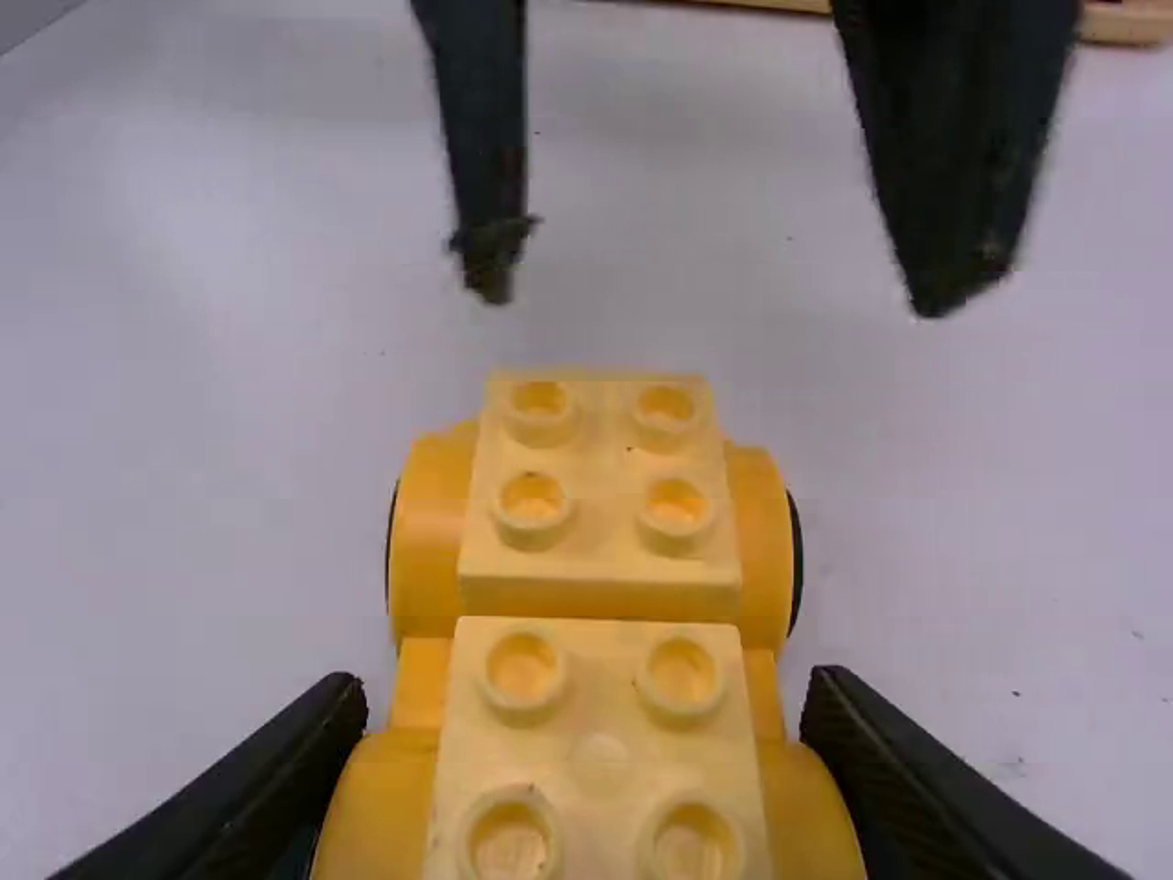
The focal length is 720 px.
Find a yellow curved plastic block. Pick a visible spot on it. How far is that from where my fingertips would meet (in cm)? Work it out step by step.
Where the fingertips would meet: pixel (594, 712), depth: about 9.5 cm
Yellow curved plastic block: pixel (600, 752), depth: about 6.9 cm
Forward = object depth - fingertip depth = 6.9 - 9.5 = -2.6 cm
Right of the fingertips: about 0.0 cm
Down from the fingertips: about -0.5 cm
Straight-line distance = sqrt(forward^2 + right^2 + down^2) = sqrt((-2.6)^2 + 0.0^2 + (-0.5)^2) = 2.6 cm
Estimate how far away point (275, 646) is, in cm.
11.7
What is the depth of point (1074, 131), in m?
0.257
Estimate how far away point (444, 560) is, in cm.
9.1
